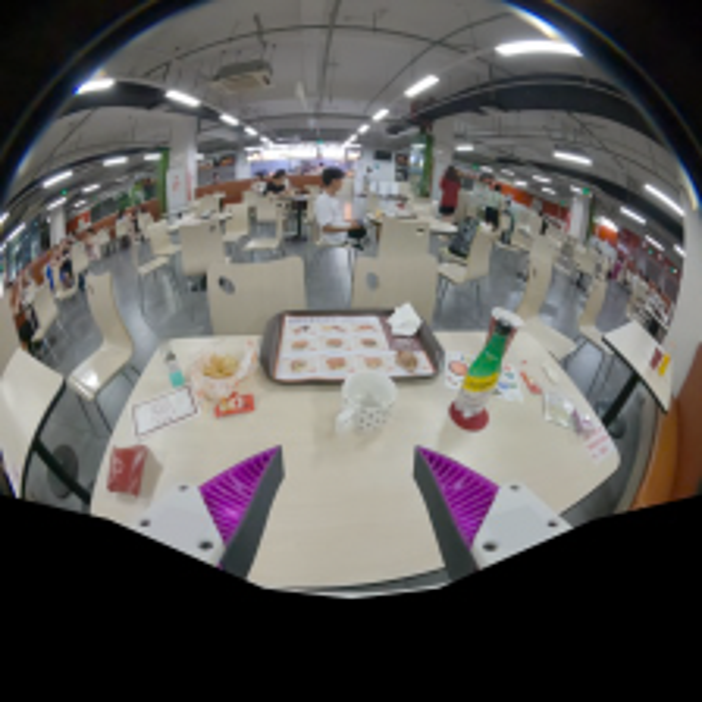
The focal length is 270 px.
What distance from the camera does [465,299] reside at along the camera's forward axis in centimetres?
277.3

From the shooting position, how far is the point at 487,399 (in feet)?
1.560

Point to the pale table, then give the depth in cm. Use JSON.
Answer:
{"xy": [346, 502], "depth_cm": 36.4}

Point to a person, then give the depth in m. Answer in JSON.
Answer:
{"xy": [330, 208], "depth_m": 2.247}

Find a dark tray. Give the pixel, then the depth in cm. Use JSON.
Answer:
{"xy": [346, 349], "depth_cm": 65.7}

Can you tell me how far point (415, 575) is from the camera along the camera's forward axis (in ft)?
0.890

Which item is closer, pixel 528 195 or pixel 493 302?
pixel 493 302

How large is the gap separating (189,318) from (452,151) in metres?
6.868

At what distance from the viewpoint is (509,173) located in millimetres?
5764

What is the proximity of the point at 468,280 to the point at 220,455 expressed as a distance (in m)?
2.040

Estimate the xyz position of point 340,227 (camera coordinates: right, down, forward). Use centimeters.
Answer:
(-11.5, -110.4, 230.3)

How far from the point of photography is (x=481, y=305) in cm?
269.4

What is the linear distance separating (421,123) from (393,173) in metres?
1.840

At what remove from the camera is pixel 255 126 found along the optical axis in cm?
502.9

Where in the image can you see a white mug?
[368,402]

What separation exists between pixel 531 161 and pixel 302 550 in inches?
350.14

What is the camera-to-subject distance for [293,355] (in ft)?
2.062

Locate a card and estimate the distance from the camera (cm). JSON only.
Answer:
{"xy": [161, 412], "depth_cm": 45.4}

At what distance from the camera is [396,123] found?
5395 millimetres

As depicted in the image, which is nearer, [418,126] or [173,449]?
[173,449]

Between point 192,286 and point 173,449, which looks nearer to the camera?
point 173,449

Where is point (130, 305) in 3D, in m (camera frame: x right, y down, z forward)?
(-2.664, -0.526, 2.411)
